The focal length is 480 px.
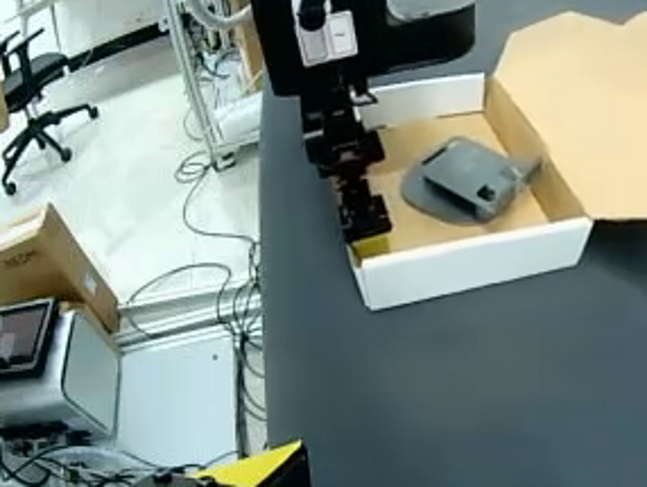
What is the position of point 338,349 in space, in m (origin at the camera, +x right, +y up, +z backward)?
(0.007, -0.060, -0.269)

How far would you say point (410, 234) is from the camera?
1.042 feet

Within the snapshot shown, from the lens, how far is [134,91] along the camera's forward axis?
2538mm

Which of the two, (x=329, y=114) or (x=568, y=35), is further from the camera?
(x=568, y=35)

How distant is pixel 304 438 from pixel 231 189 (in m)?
1.50

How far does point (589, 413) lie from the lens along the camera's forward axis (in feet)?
0.68

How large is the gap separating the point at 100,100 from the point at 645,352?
301.0cm

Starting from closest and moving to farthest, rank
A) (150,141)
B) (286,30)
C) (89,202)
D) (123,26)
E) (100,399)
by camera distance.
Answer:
(286,30), (100,399), (89,202), (150,141), (123,26)

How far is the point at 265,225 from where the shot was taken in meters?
0.35

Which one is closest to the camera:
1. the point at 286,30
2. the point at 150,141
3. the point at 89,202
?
the point at 286,30

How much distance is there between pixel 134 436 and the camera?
3.279 ft

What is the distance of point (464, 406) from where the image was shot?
0.750 ft

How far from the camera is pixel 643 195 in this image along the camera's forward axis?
9.38 inches

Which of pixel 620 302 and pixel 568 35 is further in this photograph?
pixel 568 35

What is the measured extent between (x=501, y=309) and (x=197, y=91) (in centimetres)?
147.2

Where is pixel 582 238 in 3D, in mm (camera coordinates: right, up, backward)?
(155, 5, -258)

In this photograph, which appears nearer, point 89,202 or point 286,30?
point 286,30

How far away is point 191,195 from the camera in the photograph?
1705mm

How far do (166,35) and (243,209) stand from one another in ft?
7.55

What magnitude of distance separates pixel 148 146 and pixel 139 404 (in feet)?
4.30

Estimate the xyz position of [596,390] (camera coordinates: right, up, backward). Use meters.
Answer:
(0.142, -0.079, -0.215)

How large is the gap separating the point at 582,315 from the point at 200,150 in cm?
183.2

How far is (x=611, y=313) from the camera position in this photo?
0.24 metres
